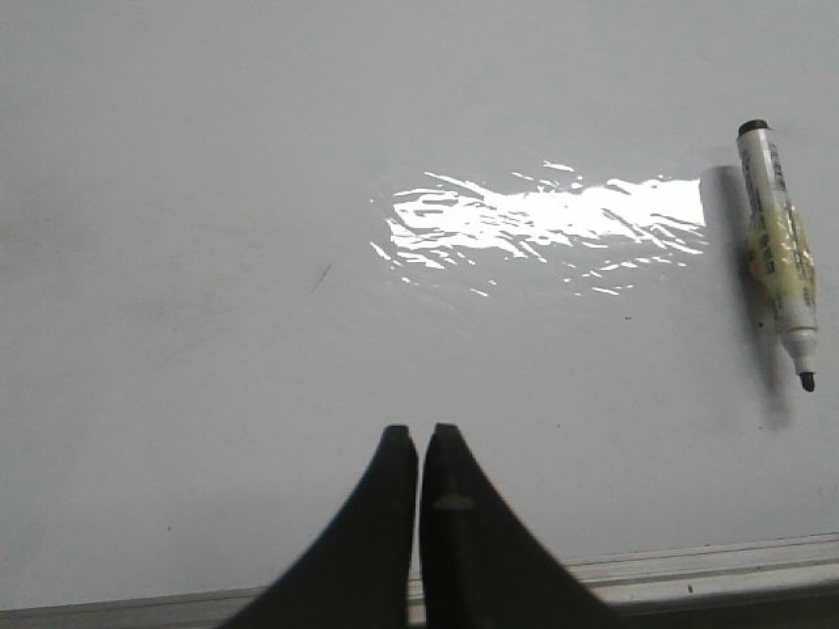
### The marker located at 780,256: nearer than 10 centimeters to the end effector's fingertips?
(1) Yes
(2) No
(2) No

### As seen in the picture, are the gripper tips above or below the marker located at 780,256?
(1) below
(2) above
(1) below

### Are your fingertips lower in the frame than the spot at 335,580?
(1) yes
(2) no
(2) no

